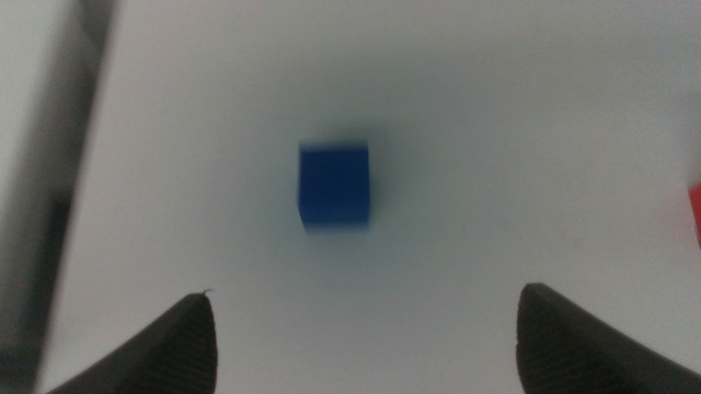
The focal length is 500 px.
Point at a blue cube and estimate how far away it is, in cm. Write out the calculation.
Location: (334, 167)
Edge pixels: (332, 145), (334, 224)
Apparent size = sqrt((334 - 332)^2 + (224 - 145)^2) = 79 px
Real size: about 5.7 cm
Distance from the camera = focal length * real size / apparent size = 500 * 5.7 / 79 = 36.1 cm
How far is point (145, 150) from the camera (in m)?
0.40
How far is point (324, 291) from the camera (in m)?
0.36
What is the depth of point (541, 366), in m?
0.11
